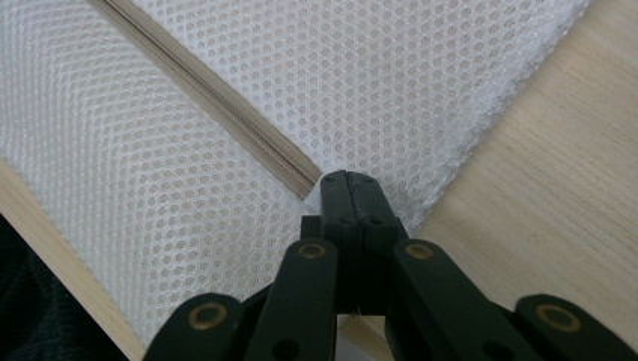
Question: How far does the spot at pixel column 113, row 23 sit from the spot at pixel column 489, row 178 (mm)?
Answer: 159 mm

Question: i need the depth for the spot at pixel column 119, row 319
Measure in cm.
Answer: 12.9 cm

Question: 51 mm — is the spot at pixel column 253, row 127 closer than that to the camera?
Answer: nope

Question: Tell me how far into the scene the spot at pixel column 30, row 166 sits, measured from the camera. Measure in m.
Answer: 0.140 m

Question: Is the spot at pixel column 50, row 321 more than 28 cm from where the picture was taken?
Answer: nope

